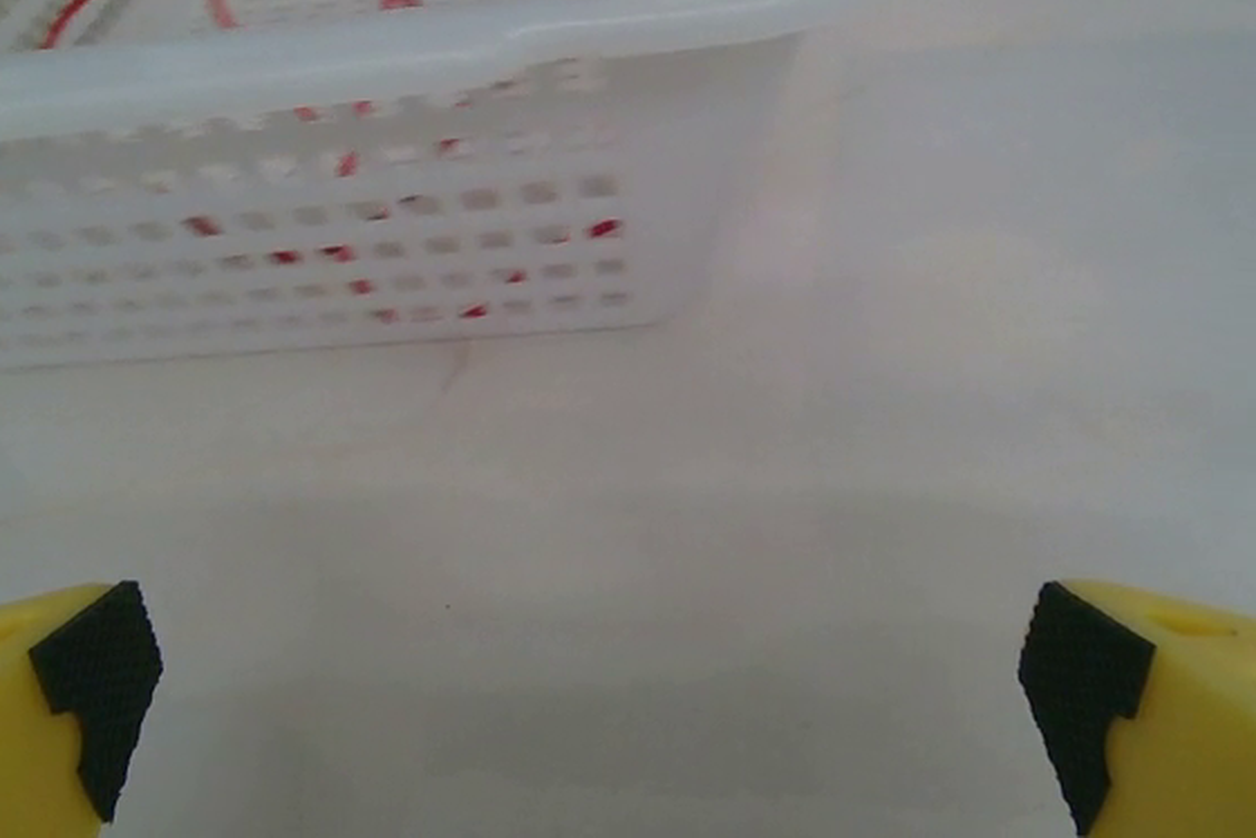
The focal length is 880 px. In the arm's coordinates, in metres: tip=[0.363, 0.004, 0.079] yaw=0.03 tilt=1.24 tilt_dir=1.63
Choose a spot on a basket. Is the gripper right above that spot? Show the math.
Basket: pixel (513, 155)
Spot straight below the gripper: (624, 814)
Offset right in the picture ≈ -0.010 m
Offset up in the picture ≈ 0.072 m
Picture right, in the arm's axes = (cos(yaw), sin(yaw)) = (cos(0.03), sin(0.03)) = (1.000, 0.030)
Picture up, in the arm's axes = (-sin(yaw), cos(yaw)) = (-0.030, 1.000)
Move = offset right × picture right + offset up × picture up = -0.010 × (1.000, 0.030) + 0.072 × (-0.030, 1.000) = (-0.012, 0.072) m
Goal = tip + move = (0.363, 0.004) + (-0.012, 0.072) = (0.351, 0.076) m
Length of the move = √((-0.012)² + 0.072²) = 0.073 m
Lined up (within 0.02 m)? 0.073 ≥ 0.02, so no
